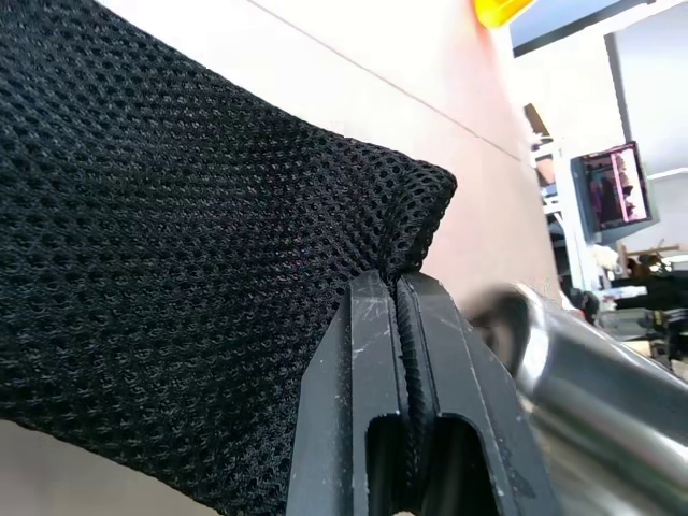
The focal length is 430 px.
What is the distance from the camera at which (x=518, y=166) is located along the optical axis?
555 mm

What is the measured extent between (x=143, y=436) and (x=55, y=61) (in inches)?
3.24

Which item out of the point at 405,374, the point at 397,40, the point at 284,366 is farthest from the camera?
the point at 397,40

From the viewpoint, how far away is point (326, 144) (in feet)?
0.41

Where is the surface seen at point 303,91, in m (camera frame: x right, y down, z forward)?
(-0.021, -0.082, 0.213)

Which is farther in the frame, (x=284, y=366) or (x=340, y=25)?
(x=340, y=25)

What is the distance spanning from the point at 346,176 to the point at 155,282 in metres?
0.06

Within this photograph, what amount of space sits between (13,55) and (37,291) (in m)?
0.05

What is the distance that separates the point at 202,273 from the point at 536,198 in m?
0.61

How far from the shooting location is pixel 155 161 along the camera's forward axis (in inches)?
3.92

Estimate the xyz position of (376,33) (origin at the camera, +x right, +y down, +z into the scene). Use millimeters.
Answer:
(21, -152, 290)

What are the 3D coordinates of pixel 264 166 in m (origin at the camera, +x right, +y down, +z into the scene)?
(-0.023, -0.025, 0.118)

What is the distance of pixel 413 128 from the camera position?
310 mm

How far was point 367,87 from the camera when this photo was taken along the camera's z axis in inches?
10.47

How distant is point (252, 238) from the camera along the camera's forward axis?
0.11 metres

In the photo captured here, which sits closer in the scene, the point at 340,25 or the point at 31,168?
the point at 31,168

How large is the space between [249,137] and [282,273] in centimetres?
4.0

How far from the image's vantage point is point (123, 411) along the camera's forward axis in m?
0.07

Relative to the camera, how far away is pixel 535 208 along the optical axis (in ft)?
1.95

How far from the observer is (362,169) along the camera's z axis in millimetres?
121

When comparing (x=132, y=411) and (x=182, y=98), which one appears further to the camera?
(x=182, y=98)

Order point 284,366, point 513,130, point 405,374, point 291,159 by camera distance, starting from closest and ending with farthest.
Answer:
point 405,374, point 284,366, point 291,159, point 513,130

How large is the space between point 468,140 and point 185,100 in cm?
34.1
